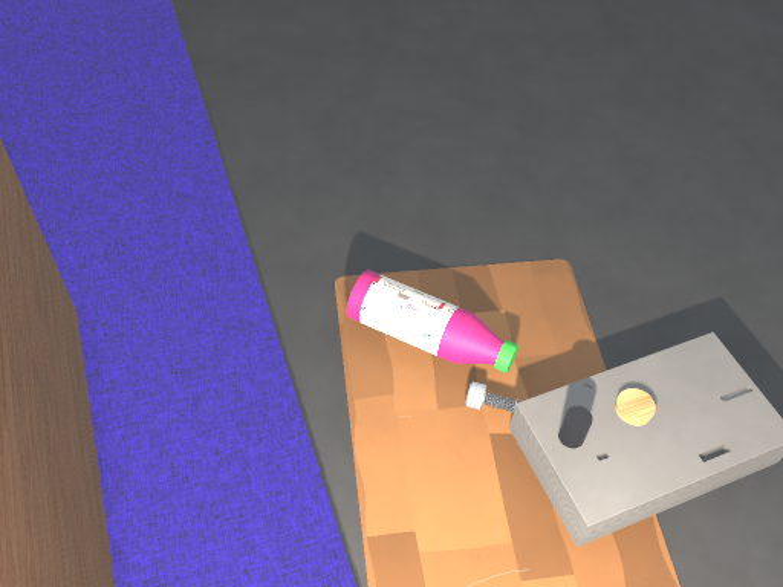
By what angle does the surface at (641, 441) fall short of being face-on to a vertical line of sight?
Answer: 0 deg
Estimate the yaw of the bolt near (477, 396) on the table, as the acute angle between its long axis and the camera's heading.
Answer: 75 deg
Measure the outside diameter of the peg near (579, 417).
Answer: 23 millimeters
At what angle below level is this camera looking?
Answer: 52 deg
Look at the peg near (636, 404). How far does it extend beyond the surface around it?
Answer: 8 millimeters
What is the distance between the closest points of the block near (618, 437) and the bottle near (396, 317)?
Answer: 45 millimeters
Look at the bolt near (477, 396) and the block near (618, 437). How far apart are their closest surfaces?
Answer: 7 millimeters
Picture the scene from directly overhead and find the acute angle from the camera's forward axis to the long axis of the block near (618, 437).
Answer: 65 deg
